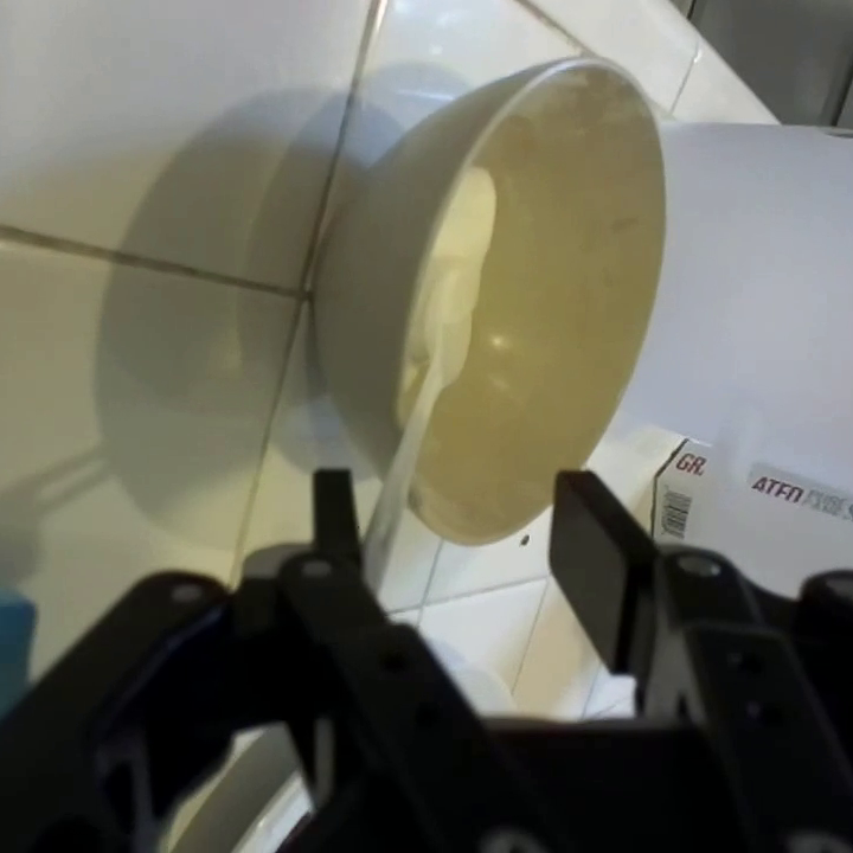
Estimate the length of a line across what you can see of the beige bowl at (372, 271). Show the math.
Real span ≈ 11.9 cm
Edges: (486, 84), (491, 541)
Apparent span = √((491 − 486)² + (541 − 84)²) = 457 px
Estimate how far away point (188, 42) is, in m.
0.191
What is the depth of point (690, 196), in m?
0.305
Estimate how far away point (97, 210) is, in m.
0.189
